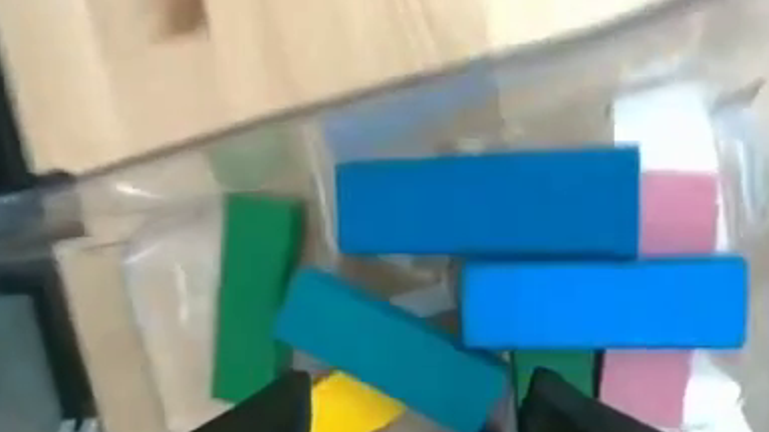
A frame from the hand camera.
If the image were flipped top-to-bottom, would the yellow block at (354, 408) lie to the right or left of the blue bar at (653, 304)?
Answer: Left.
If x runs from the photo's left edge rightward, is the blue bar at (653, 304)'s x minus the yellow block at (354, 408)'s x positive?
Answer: Yes.
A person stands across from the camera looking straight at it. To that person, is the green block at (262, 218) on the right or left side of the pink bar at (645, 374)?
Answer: Right.
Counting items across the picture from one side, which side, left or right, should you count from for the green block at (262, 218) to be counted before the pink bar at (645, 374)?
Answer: Left.
